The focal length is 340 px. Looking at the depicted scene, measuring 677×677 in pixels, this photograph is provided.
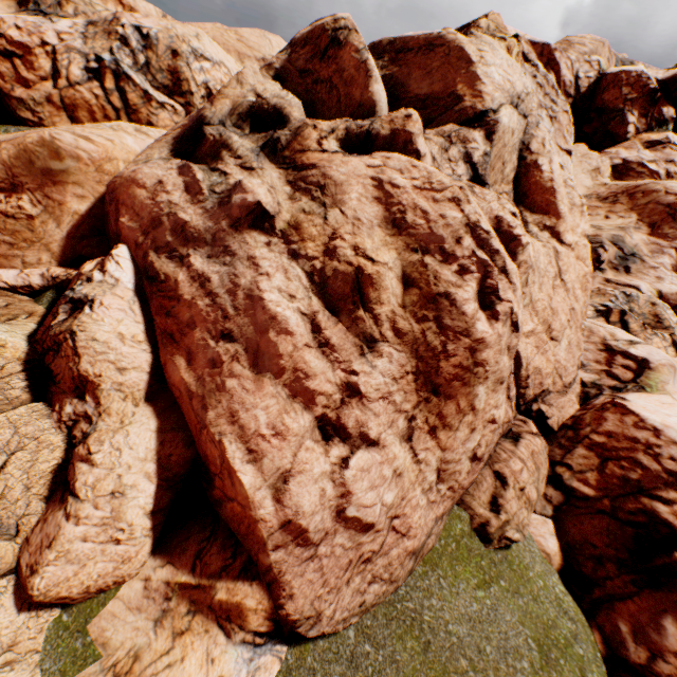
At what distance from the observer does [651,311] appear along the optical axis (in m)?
12.0

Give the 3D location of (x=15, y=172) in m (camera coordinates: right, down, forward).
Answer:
(-6.05, -3.10, 6.34)

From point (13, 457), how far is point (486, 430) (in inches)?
292

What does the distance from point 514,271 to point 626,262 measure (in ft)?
41.8

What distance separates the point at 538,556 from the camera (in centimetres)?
645

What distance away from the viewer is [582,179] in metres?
18.3

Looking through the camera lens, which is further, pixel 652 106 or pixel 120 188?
pixel 652 106

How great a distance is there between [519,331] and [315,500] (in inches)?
167

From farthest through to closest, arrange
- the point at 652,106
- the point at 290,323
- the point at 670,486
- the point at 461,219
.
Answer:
the point at 652,106 > the point at 670,486 > the point at 461,219 > the point at 290,323

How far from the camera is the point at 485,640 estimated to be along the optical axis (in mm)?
5293

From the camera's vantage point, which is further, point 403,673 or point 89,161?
point 89,161

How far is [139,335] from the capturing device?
18.9ft

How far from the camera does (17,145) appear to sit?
6.19 meters

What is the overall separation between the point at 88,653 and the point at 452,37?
13834mm

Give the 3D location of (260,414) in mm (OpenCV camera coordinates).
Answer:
(-1130, 1099, 4918)

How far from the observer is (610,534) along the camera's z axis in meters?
6.45

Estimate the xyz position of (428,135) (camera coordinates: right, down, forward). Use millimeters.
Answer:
(2030, -4547, 7598)

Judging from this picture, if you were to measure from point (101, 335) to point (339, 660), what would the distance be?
20.0 feet

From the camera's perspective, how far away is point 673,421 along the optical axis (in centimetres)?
727

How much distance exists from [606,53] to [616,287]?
78.9 feet

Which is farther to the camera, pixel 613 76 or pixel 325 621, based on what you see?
pixel 613 76

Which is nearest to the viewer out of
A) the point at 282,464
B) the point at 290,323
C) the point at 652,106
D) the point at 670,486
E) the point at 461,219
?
the point at 282,464

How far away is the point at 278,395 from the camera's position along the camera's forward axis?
500cm
